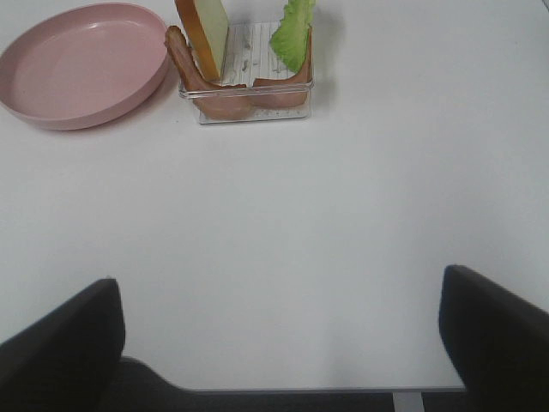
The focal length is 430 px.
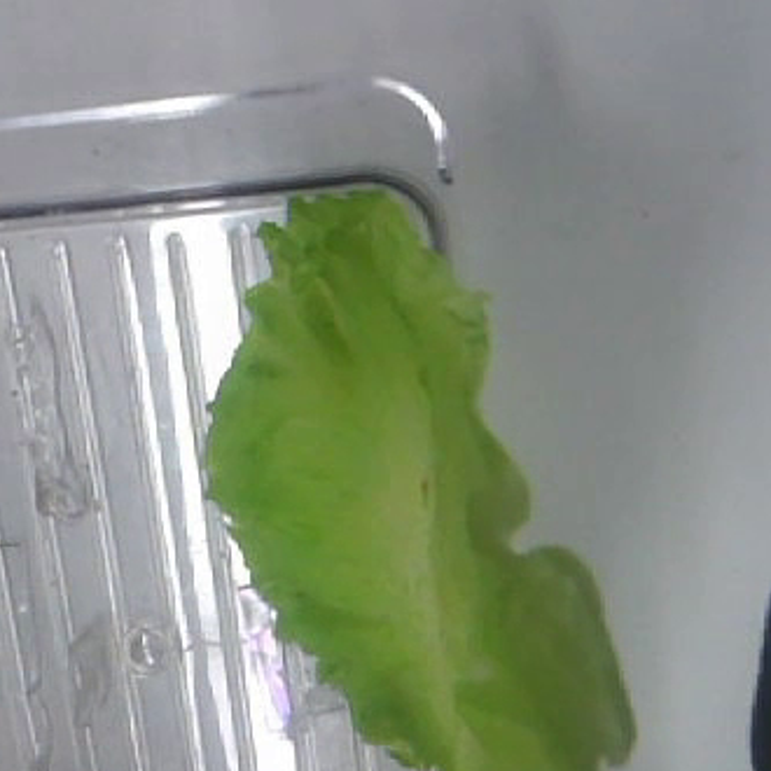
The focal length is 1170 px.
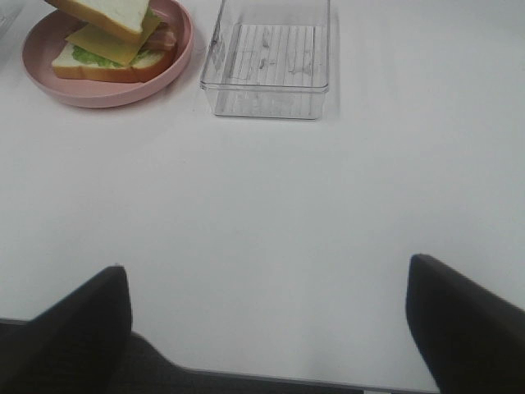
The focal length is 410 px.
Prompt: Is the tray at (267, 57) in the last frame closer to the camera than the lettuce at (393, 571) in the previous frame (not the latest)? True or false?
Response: False.

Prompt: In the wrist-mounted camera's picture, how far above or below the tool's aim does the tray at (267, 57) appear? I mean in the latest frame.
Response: 3.4 cm up.

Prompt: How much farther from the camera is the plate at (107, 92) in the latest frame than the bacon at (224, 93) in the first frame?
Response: 6.2 cm.

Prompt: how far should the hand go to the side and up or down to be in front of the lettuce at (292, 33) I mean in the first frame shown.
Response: 2.6 cm right; 6.5 cm up.

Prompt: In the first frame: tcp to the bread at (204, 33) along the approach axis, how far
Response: 34.4 cm.

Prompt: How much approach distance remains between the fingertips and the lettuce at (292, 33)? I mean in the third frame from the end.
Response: 37.1 cm.

